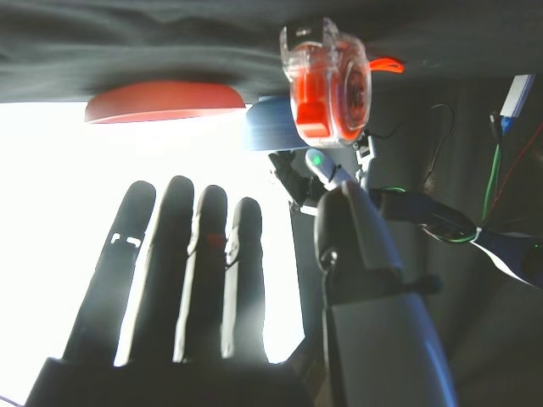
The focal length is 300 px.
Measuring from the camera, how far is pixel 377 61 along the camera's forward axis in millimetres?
145
